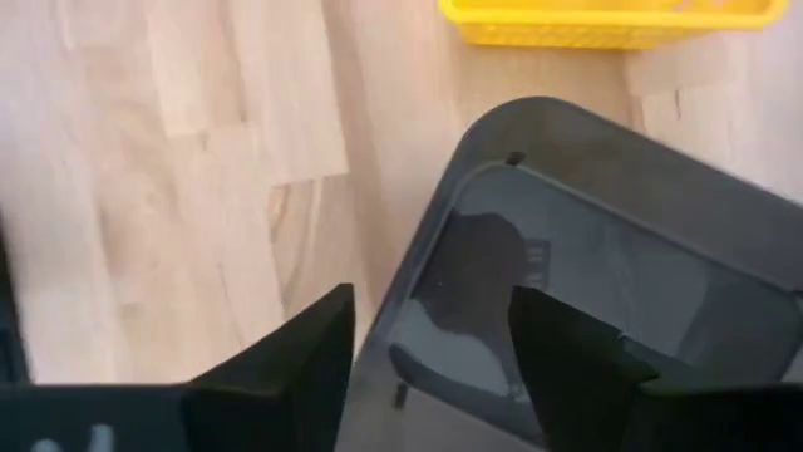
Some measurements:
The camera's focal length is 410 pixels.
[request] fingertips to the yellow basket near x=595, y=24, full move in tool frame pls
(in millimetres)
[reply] 58 mm right, 73 mm up and 62 mm forward
